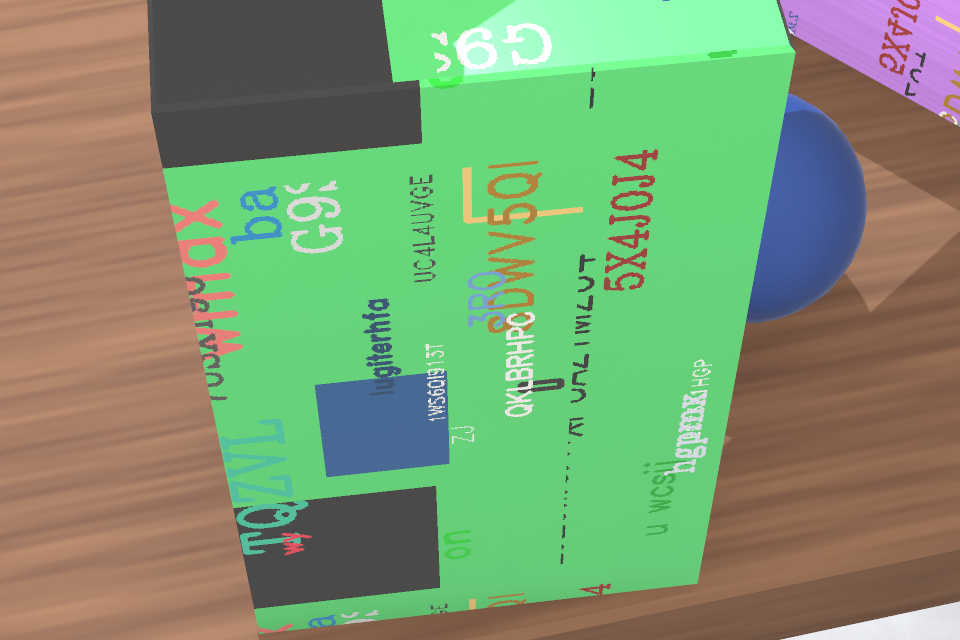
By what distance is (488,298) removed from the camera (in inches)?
12.47

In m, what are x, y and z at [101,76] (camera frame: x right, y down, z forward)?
(-0.097, -0.062, 0.494)

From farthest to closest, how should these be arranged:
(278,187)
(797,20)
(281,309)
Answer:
(797,20)
(281,309)
(278,187)

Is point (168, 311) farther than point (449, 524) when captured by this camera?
Yes

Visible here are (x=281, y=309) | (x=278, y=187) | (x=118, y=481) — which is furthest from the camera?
(x=118, y=481)

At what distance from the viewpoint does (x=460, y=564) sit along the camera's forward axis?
38.8 cm

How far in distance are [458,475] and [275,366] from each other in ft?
0.168

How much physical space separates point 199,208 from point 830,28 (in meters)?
0.246

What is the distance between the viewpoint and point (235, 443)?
342mm

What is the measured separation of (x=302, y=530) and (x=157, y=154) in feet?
0.472

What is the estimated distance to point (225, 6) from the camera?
283 mm

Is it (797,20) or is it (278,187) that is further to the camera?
(797,20)

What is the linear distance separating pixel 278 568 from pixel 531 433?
2.48 inches

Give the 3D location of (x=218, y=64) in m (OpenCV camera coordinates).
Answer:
(-0.037, -0.036, 0.276)

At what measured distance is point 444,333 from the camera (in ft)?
1.060

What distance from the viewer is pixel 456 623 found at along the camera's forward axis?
40.3 cm

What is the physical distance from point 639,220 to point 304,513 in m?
0.098

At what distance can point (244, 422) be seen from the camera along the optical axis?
33.7cm

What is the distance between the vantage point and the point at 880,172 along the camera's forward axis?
18.70 inches

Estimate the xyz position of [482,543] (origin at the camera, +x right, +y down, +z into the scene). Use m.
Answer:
(0.000, 0.044, 0.382)

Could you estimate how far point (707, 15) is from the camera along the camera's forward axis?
28.1 centimetres

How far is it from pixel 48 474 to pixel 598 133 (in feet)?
0.617

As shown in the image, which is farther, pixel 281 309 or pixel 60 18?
pixel 60 18
